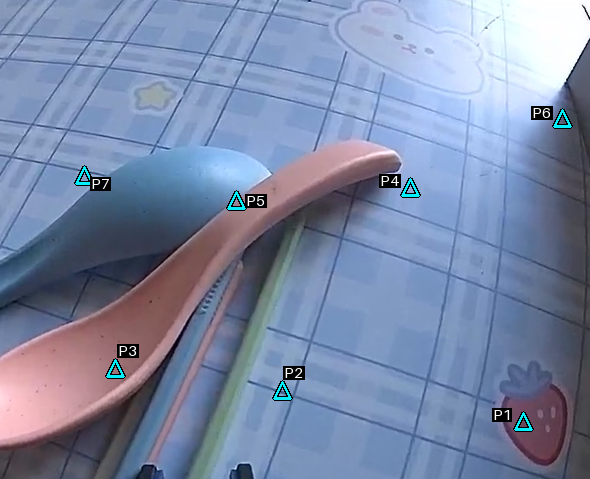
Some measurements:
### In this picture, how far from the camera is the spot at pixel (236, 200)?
14.4 centimeters

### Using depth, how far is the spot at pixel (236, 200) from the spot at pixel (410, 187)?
6.2 centimeters

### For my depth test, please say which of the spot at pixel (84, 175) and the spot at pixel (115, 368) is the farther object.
the spot at pixel (84, 175)

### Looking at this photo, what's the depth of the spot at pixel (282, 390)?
13.6 centimeters

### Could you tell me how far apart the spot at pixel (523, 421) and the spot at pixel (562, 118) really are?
13.3 centimeters

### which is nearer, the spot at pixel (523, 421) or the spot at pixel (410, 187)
the spot at pixel (523, 421)

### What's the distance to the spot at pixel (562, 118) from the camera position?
20.1 centimeters

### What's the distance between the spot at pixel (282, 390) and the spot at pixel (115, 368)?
4.5 centimeters

